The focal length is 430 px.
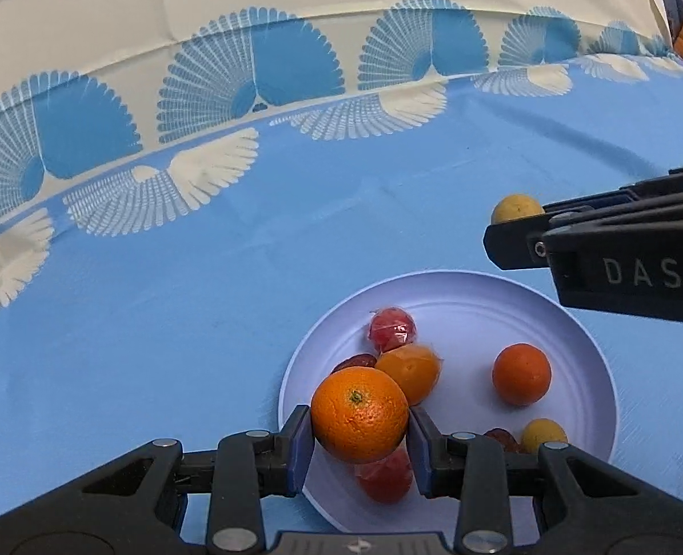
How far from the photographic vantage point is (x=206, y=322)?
0.329 m

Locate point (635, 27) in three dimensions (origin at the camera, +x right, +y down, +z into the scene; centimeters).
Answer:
(78.2, -71.1, 80.6)

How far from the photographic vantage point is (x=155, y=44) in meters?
0.458

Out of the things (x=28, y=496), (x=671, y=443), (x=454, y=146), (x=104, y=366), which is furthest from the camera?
(x=454, y=146)

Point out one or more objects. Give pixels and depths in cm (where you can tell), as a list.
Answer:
- small yellow fruit [543, 434]
- blue cloth [175, 302]: 35.1 cm
- wrapped orange fruit [410, 372]: 23.5 cm
- pale plate [580, 342]: 24.1 cm

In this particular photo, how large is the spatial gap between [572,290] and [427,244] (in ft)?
0.889

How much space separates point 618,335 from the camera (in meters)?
0.261

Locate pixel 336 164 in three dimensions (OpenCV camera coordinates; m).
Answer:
(-0.006, -0.130, 0.479)

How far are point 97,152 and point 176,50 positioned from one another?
168 millimetres

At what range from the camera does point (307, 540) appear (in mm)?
58

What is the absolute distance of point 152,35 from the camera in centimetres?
45.1

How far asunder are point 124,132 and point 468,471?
0.566 meters

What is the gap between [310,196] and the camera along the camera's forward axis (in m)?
0.437

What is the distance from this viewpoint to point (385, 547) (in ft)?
0.184

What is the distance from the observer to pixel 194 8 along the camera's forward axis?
459mm

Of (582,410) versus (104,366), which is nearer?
(582,410)

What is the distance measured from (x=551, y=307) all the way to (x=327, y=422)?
0.196 meters

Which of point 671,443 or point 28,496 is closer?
point 671,443
